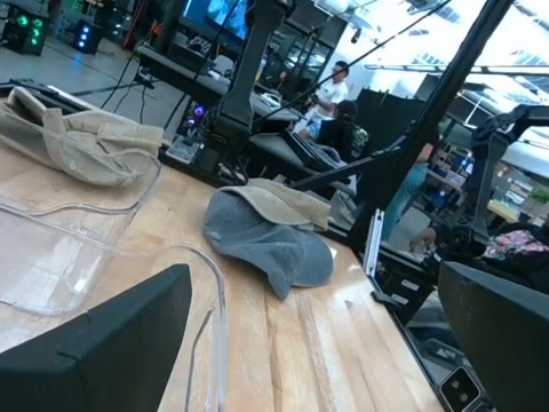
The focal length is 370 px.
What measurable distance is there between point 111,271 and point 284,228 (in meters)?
0.281

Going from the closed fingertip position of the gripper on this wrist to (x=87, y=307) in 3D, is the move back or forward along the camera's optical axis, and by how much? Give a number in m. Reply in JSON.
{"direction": "forward", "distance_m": 0.209}

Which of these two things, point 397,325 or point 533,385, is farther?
point 397,325

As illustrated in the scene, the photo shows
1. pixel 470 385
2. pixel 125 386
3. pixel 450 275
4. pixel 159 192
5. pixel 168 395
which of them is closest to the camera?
pixel 125 386

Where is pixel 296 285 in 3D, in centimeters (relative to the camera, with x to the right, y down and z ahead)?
(3.2, 11.6, 54.0)

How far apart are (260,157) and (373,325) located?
685 mm

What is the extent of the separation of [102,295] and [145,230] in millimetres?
145

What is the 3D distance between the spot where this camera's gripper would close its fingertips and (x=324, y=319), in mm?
407

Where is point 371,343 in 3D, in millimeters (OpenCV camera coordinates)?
(130, 185, 494)

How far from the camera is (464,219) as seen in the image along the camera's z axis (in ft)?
2.828

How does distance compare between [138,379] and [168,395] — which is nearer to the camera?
[138,379]

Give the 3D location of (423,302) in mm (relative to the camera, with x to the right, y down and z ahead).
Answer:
(364, 236, 896)

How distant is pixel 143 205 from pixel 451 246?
710 mm

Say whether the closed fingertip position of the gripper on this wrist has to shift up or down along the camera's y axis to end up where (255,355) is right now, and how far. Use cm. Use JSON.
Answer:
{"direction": "down", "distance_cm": 12.8}

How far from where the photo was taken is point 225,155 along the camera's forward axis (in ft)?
2.508

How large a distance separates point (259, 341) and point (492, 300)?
0.335 m

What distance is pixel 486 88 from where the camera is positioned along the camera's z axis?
4384 mm

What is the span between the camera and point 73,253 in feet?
1.219

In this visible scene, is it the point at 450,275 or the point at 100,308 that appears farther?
the point at 450,275

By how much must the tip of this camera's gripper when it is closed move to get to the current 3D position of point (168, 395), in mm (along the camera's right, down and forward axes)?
(-91, 124, 170)

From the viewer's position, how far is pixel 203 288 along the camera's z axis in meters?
0.423

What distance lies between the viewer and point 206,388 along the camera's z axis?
303 mm

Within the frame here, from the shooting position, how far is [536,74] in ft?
13.542

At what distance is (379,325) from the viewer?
21.66 inches

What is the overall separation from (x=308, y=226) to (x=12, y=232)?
435mm

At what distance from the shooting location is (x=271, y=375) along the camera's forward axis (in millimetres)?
350

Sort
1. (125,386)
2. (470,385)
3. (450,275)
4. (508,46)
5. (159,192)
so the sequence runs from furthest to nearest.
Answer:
1. (508,46)
2. (159,192)
3. (470,385)
4. (450,275)
5. (125,386)
